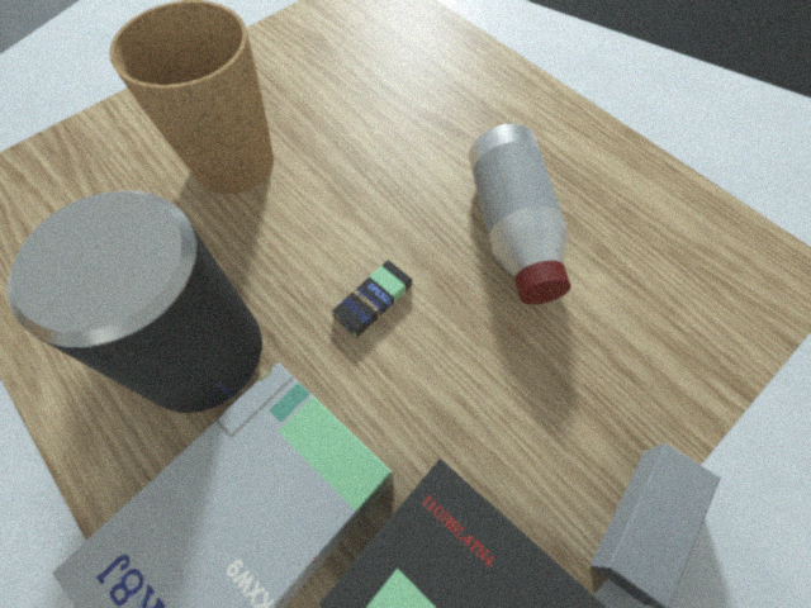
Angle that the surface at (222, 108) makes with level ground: 86 degrees
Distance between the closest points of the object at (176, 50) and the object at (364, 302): 4.5 inches
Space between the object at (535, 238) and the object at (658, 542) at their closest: 3.7 inches
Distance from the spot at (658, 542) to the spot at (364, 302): 7.6 inches
